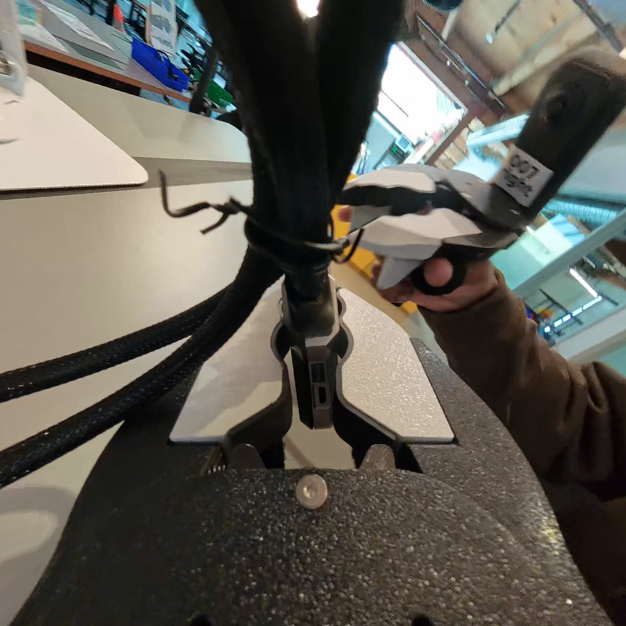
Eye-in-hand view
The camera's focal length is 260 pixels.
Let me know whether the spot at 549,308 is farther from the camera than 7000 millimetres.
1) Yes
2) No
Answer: 2) No
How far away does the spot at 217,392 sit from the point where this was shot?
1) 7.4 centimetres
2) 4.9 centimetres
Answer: 1) 7.4 centimetres
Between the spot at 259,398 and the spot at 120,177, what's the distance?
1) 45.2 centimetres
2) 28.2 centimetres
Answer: 2) 28.2 centimetres
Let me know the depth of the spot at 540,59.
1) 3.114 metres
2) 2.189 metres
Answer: 1) 3.114 metres
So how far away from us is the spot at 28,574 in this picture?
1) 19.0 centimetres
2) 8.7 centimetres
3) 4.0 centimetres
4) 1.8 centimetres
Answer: 2) 8.7 centimetres
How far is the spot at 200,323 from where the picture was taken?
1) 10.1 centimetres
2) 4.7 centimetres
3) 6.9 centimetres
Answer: 3) 6.9 centimetres
